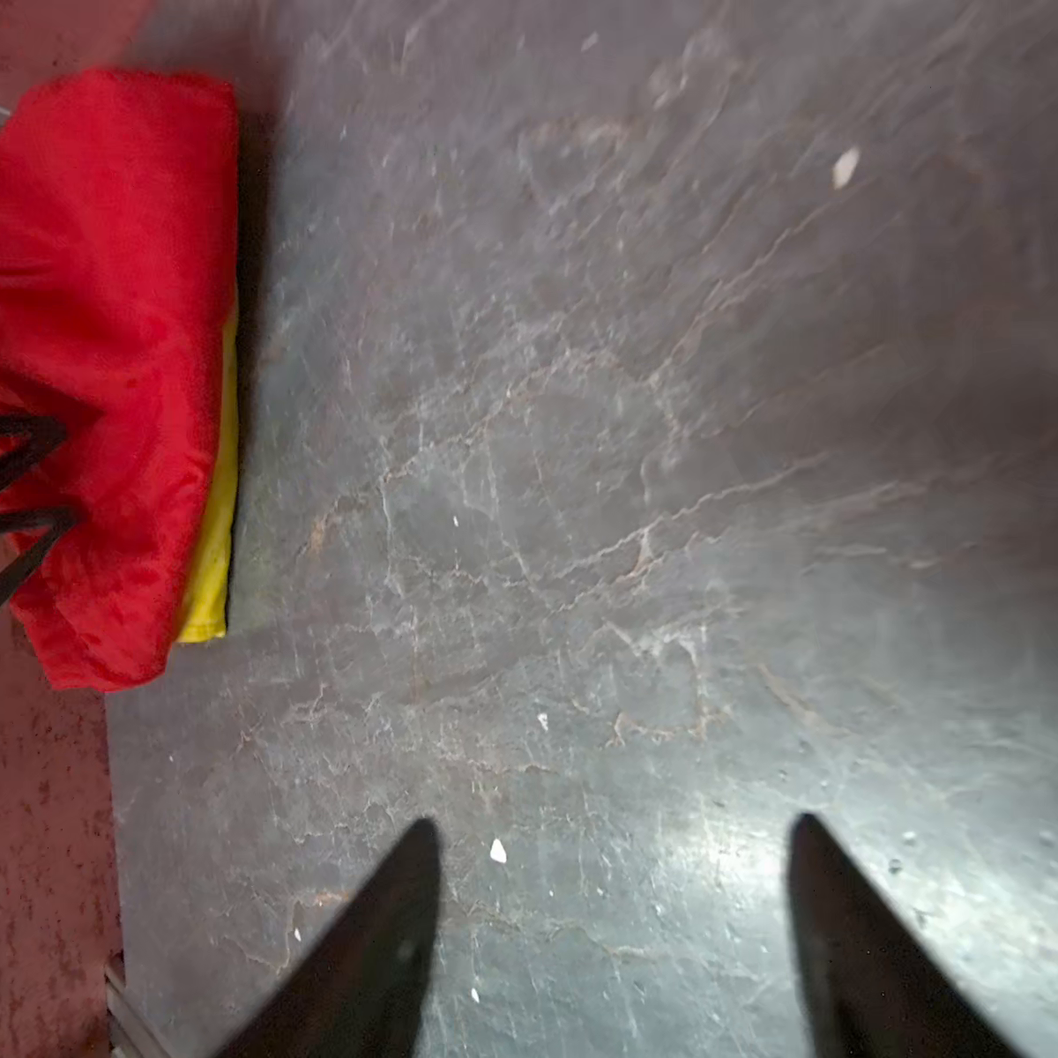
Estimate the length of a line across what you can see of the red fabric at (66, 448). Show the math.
Actual size ≈ 30.6 cm
Edges: (59, 687), (77, 75)
Size in the image = √((77 - 59)² + (687 - 75)²) = 612 px
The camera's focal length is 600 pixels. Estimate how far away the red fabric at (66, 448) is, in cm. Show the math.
Distance = focal length · actual size / size in the image = 600 · 30.6 / 612 = 30.0 cm
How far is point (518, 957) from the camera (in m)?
0.226
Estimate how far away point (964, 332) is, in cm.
13.3
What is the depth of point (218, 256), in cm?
29.1
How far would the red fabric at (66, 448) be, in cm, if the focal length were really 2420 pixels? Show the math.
Distance = focal length · actual size / size in the image = 2420 · 30.6 / 612 = 121.0 cm
